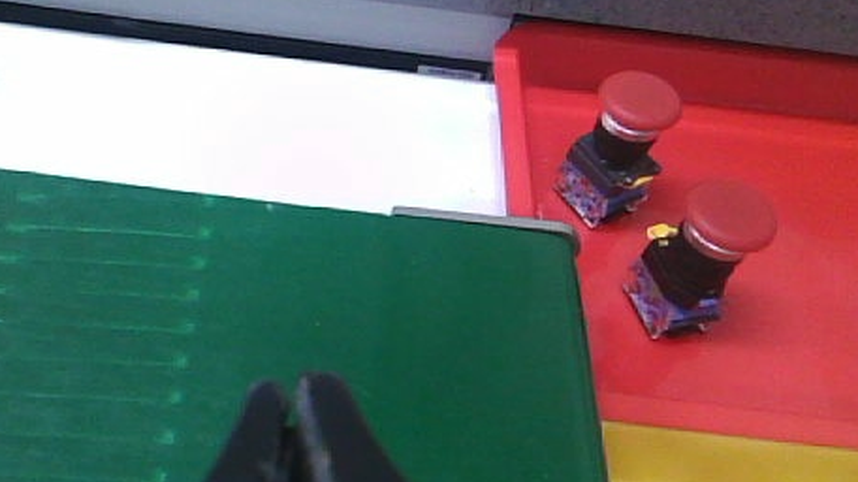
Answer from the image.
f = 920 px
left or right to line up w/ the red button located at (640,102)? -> right
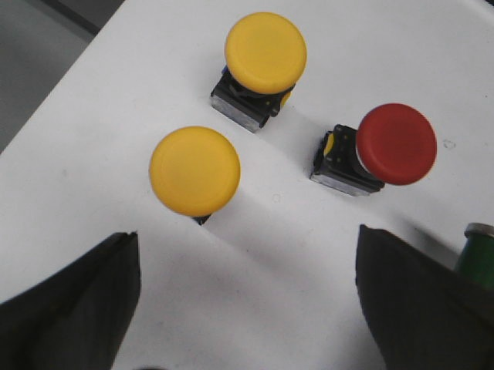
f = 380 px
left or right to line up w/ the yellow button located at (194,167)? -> left
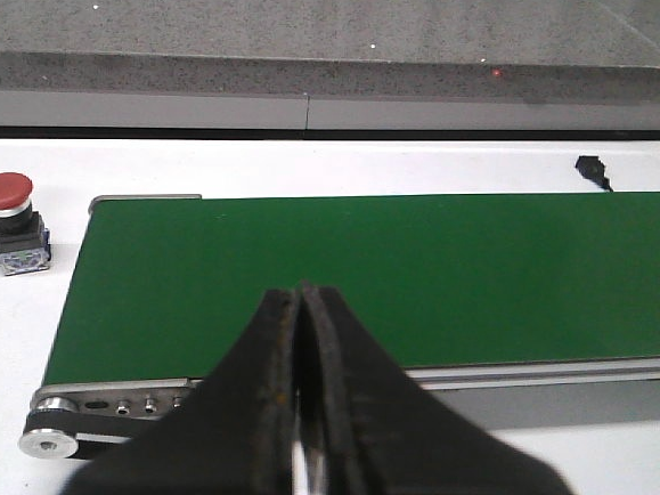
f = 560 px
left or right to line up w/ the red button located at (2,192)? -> left
